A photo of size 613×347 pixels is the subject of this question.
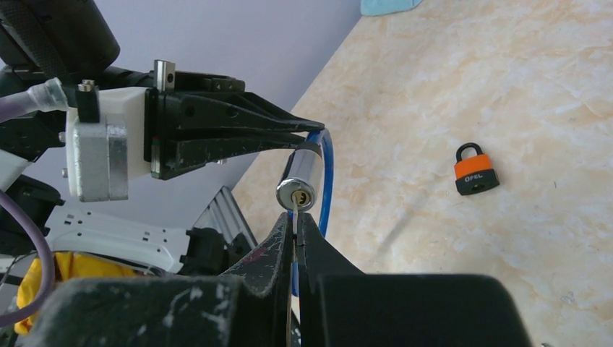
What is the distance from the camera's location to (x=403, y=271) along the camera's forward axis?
1.347 ft

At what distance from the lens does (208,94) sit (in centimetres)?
22.8

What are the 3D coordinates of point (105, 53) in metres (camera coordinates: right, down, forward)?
(-0.148, -0.090, 0.227)

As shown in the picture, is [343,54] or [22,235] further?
[343,54]

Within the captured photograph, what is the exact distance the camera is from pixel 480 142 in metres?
0.417

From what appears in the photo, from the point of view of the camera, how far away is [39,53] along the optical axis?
20.7 cm

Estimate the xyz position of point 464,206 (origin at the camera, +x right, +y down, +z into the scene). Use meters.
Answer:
(0.200, 0.039, 0.394)

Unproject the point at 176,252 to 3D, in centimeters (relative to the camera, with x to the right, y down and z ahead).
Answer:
(-21.1, 12.4, 50.2)

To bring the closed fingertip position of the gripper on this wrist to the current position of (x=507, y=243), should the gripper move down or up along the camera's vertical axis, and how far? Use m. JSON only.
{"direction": "down", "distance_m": 0.055}

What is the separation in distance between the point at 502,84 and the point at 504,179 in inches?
5.83

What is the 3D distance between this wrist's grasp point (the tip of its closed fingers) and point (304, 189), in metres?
0.036

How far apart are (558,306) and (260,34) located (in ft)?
2.365

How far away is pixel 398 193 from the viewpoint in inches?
18.48

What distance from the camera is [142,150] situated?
20.9 cm

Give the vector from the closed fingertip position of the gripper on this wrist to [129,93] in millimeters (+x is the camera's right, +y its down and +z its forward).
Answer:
(-105, -71, 41)

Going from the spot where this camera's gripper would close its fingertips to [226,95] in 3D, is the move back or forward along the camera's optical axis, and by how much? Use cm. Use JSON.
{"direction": "forward", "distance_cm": 10.0}

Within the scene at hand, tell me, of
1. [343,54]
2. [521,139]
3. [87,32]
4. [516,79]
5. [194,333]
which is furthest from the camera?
[343,54]

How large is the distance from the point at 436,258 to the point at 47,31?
428mm

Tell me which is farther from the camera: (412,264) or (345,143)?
(345,143)

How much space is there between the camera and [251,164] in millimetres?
860

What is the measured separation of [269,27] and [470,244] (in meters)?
0.631

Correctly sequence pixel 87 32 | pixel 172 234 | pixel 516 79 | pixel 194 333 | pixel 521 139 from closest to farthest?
1. pixel 194 333
2. pixel 87 32
3. pixel 521 139
4. pixel 516 79
5. pixel 172 234

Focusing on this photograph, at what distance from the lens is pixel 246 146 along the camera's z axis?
0.241 metres

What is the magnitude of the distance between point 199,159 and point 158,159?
2.7cm

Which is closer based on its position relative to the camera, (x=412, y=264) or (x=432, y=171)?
(x=412, y=264)

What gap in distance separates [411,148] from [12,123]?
468mm

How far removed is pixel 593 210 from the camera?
0.305 m
